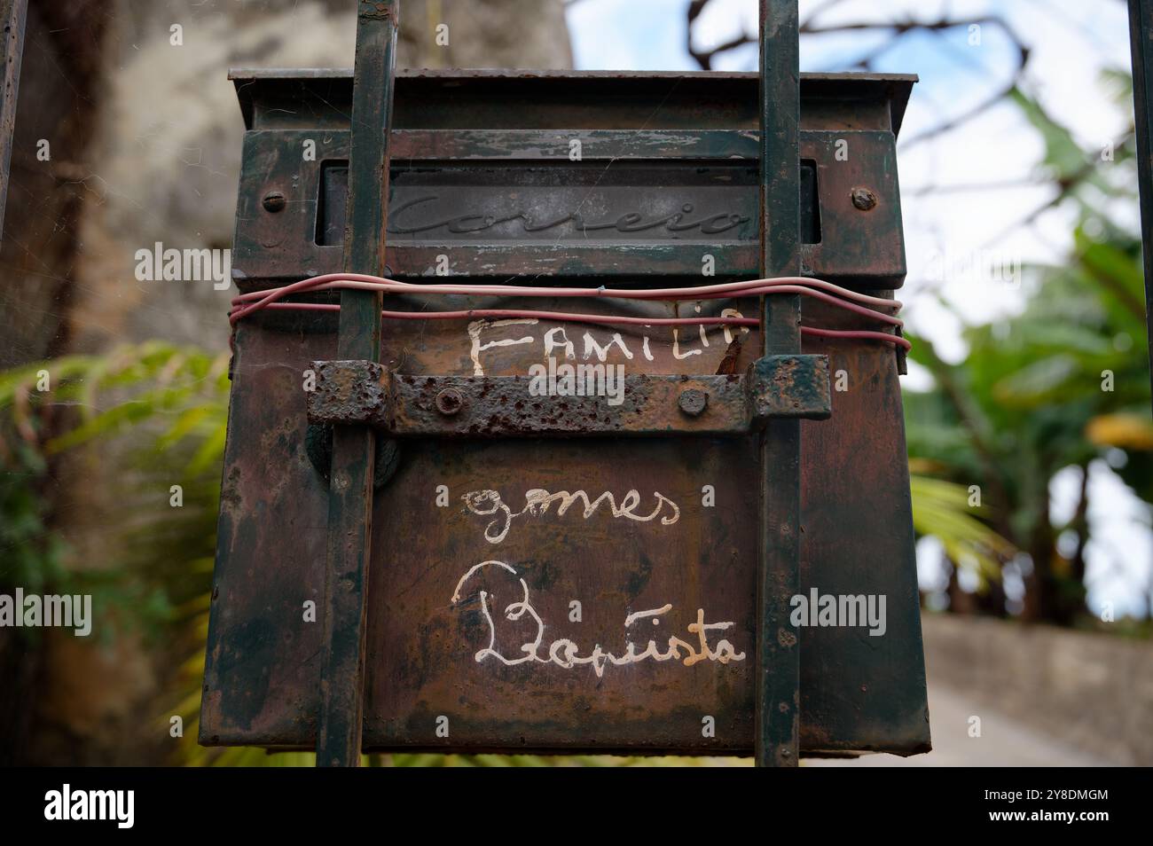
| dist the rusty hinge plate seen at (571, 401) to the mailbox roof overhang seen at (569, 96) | 12.5 centimetres |
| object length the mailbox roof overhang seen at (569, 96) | 25.6 centimetres |
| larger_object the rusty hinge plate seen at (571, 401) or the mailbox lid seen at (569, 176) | the mailbox lid |
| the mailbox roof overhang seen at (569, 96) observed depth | 50.1 centimetres |
